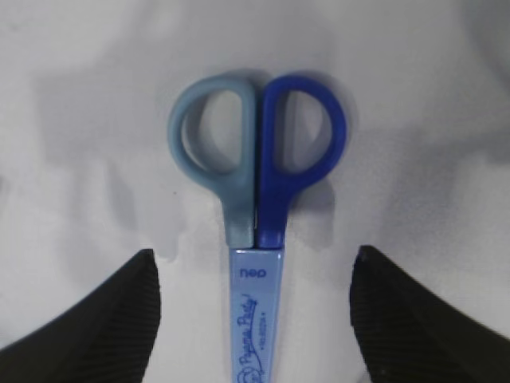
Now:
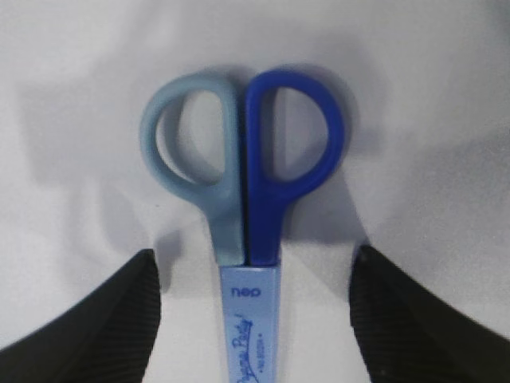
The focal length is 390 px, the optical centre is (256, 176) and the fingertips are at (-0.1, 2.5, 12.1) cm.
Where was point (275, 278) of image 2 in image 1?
[280, 260]
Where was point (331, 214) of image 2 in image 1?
[330, 204]
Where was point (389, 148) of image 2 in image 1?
[383, 146]
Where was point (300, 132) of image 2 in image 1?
[307, 130]
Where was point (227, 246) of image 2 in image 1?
[238, 230]
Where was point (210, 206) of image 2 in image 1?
[225, 193]
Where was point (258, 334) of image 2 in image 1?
[261, 313]
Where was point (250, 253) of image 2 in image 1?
[258, 237]
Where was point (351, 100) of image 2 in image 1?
[352, 104]
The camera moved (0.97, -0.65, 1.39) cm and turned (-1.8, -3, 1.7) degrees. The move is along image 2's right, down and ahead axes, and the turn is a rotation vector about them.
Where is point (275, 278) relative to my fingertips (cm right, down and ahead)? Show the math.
Same point in image 1: (280, 260)
Lens distortion: small
Corrected for the turn = (280, 260) rotated by (1.8, 3, -1.7) degrees = (303, 247)
Disparity in y = 247 - 278 = -31 px
Pixels from centre = 247 - 176 = 71 px
Depth = (focal length · move down - pixels from centre · move ahead) / disparity = (390 · (-0.65) - 71 · 1.39) / (-31) = (-253.5 - 98.69) / (-31) = -352.19 / (-31) = 11.4 cm
Right of the camera = (x - centre x) · depth / focal length = (275 - 256) · 11.4 / 390 = 0.6 cm
Down from the camera = (y - centre y) · depth / focal length = (278 - 176) · 11.4 / 390 = 3.0 cm
From the fingertips = (right, down, depth) - fingertips = (0.6, 3.0, 11.4) - (-0.1, 2.5, 12.1) = (0.7, 0.5, -0.7) cm
Is that point where the fingertips would close? yes
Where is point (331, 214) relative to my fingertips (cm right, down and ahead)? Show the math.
Same point in image 1: (330, 204)
Lens distortion: small
Corrected for the turn = (330, 204) rotated by (1.8, 3, -1.7) degrees = (352, 189)
Disparity in y = 189 - 214 = -25 px
Pixels from centre = 189 - 176 = 13 px
Depth = (focal length · move down - pixels from centre · move ahead) / disparity = (390 · (-0.65) - 13 · 1.39) / (-25) = (-253.5 - 18.07) / (-25) = -271.57 / (-25) = 10.9 cm
Right of the camera = (x - centre x) · depth / focal length = (331 - 256) · 10.9 / 390 = 2.1 cm
Down from the camera = (y - centre y) · depth / focal length = (214 - 176) · 10.9 / 390 = 1.1 cm
From the fingertips = (right, down, depth) - fingertips = (2.1, 1.1, 10.9) - (-0.1, 2.5, 12.1) = (2.2, -1.4, -1.2) cm
Is that point where the fingertips would close? no
